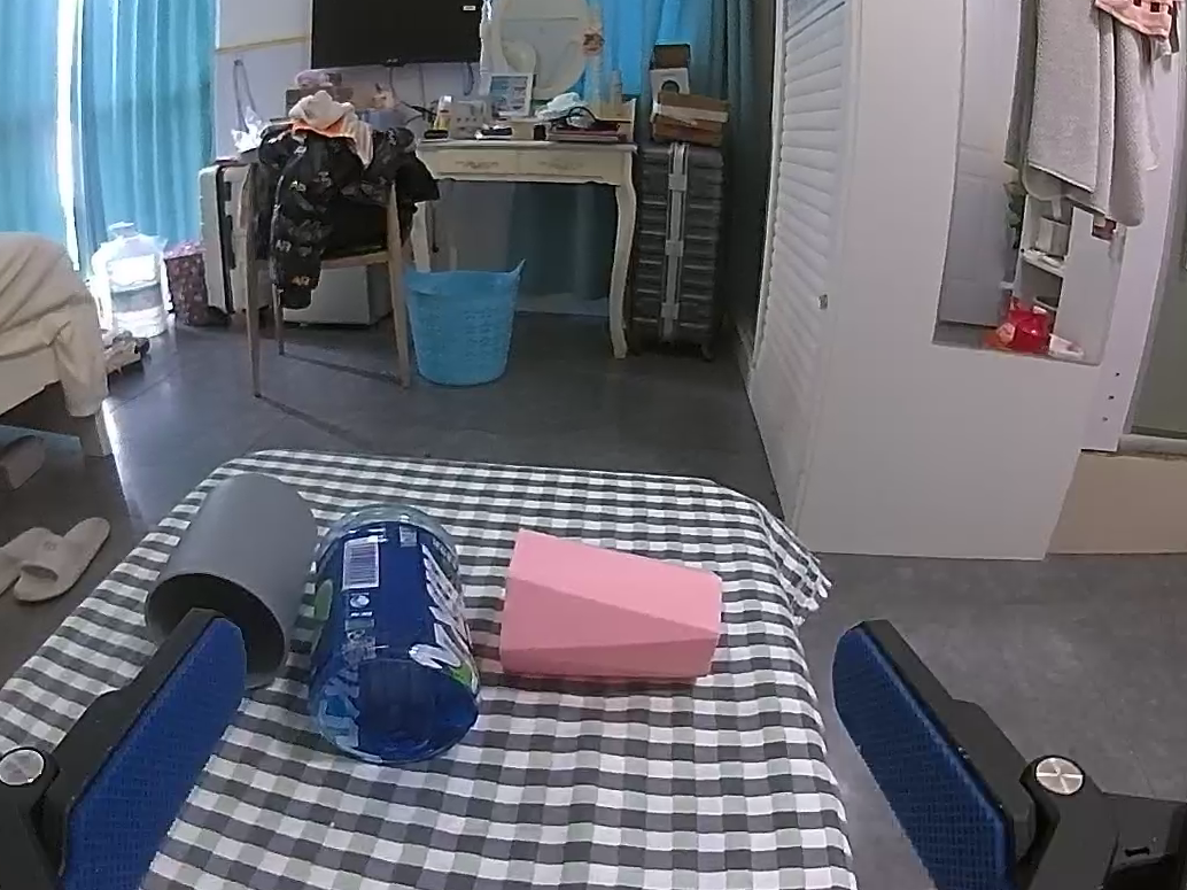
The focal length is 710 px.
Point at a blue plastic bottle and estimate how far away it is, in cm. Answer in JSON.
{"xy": [393, 687], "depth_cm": 25.4}
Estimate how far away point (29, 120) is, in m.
2.593
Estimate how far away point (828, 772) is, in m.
0.261
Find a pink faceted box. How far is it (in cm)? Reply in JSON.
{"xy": [584, 609], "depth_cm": 29.9}
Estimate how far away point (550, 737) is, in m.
0.287
